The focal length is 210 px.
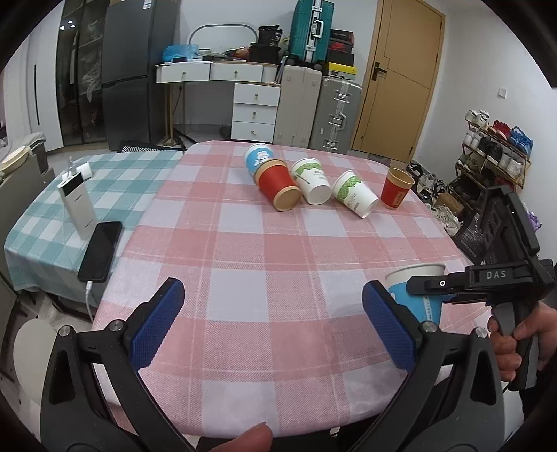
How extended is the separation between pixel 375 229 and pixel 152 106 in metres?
1.933

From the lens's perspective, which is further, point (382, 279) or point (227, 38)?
point (227, 38)

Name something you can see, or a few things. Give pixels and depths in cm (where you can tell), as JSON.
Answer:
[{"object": "shoe rack", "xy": [494, 153]}, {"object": "black phone", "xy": [101, 250], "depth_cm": 35.2}, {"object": "teal checked table", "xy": [43, 237]}, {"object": "red cup", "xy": [395, 188], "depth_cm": 44.4}, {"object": "blue cup", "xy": [258, 158], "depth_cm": 45.5}]

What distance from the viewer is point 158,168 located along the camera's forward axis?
0.663 meters

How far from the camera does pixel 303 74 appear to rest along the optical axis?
1384 mm

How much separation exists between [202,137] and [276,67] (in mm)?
1008

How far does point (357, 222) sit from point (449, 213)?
1.538 metres

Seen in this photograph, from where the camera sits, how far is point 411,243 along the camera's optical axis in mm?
390

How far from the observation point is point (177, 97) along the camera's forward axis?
5.905 feet

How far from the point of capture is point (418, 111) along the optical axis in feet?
6.587

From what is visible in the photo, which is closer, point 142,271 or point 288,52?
point 142,271

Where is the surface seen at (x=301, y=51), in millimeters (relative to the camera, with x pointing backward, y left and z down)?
(-1304, -226, -1324)

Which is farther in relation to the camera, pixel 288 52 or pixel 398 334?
pixel 288 52

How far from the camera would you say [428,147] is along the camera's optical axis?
2.114 metres

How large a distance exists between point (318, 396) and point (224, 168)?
0.505 meters

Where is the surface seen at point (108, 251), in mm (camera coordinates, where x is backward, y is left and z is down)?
(-354, 352, 71)

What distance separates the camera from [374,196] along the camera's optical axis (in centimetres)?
40.4

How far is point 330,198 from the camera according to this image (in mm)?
479
